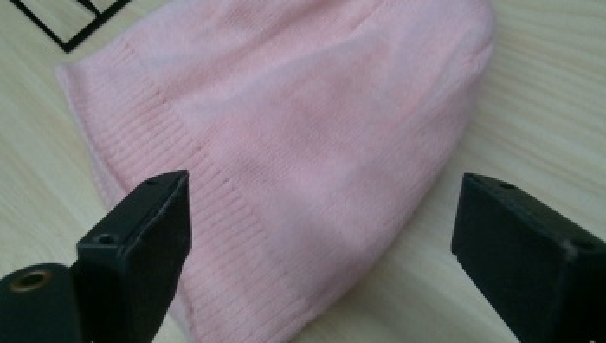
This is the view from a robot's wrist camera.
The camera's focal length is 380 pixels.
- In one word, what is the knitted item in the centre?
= hat
- Let me know the depth of pixel <419, 2>. [centimetres] Round it.
= 18
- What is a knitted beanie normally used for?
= keeping the head warm
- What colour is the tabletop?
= light beige
